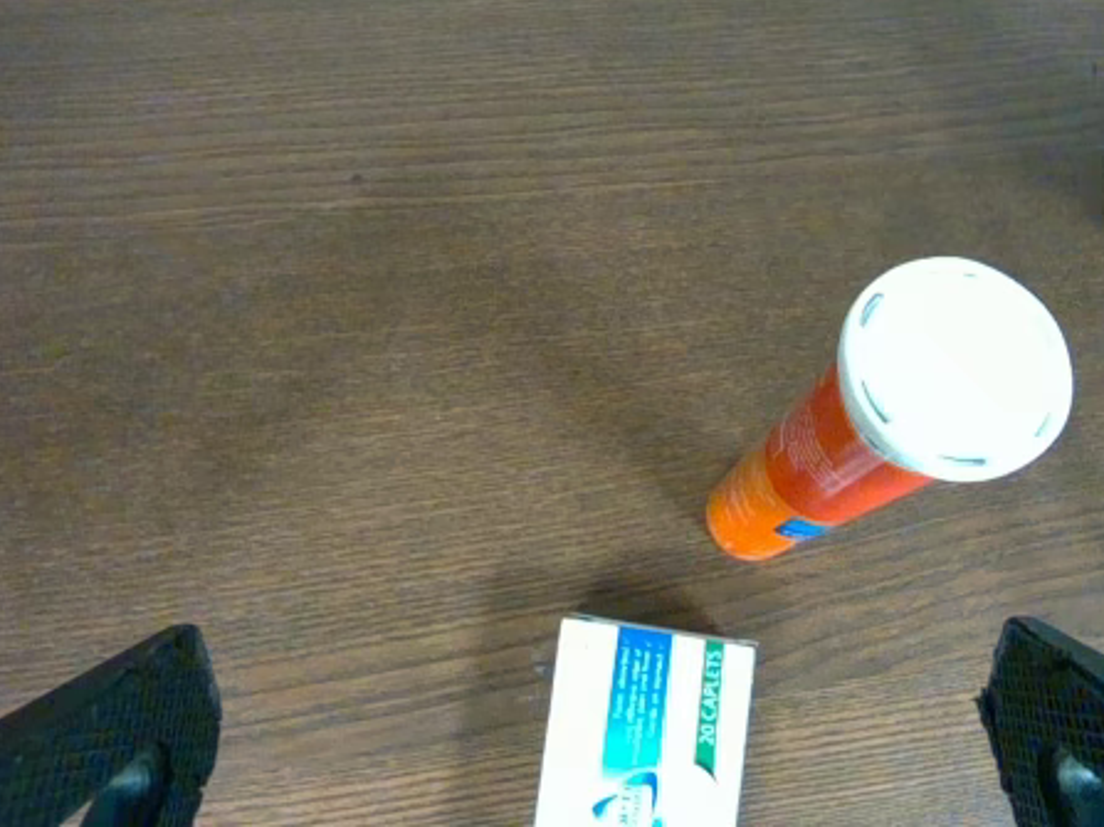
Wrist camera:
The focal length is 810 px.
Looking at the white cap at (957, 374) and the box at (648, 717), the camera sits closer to the white cap.
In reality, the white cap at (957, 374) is 1.4 in wide.
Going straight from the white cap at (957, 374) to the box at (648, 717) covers 4.9 in.
